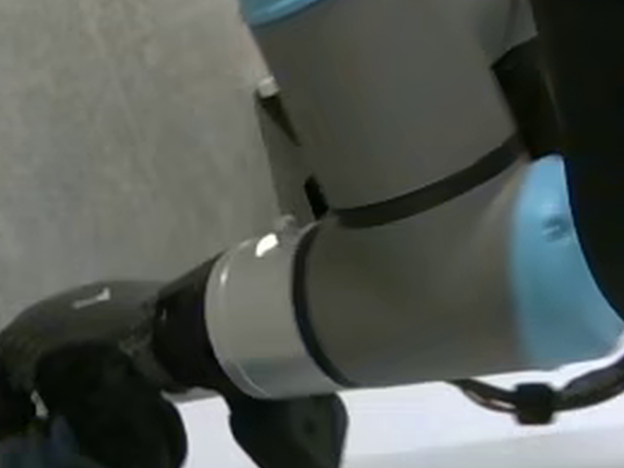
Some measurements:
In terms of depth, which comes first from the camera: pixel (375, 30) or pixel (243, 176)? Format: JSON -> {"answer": "pixel (375, 30)"}
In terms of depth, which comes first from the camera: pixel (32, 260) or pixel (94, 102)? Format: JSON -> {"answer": "pixel (32, 260)"}
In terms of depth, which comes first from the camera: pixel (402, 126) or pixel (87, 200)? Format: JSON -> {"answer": "pixel (402, 126)"}
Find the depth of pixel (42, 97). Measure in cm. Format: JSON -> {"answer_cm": 113}
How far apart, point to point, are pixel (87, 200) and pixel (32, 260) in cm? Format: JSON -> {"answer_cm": 15}
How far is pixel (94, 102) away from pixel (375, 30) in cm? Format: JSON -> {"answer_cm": 99}
